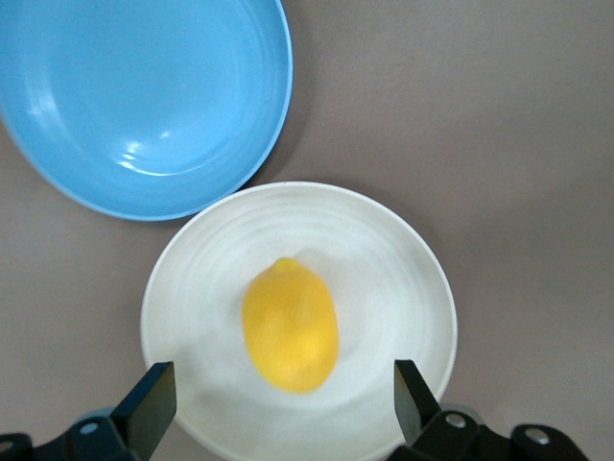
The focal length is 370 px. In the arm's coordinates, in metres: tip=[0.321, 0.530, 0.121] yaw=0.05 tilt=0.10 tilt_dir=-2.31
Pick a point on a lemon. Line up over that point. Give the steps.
Lemon: pixel (291, 331)
Spot straight below the gripper: (296, 315)
Gap right in the image ≈ -0.003 m
Gap up in the image ≈ -0.009 m
Image right, in the arm's axes = (cos(yaw), sin(yaw)) = (cos(0.05), sin(0.05)) = (0.999, 0.050)
Image up, in the arm's axes = (-sin(yaw), cos(yaw)) = (-0.050, 0.999)
Move = gap right * image right + gap up * image up = -0.003 * (0.999, 0.050) + (-0.009) * (-0.050, 0.999) = (-0.003, -0.009) m
New position = tip + move = (0.321, 0.530) + (-0.003, -0.009) = (0.318, 0.521) m
Length of the move = sqrt((-0.003)^2 + (-0.009)^2) = 0.009 m
Lined up before the move (within 0.02 m)? 0.009 < 0.02, so yes
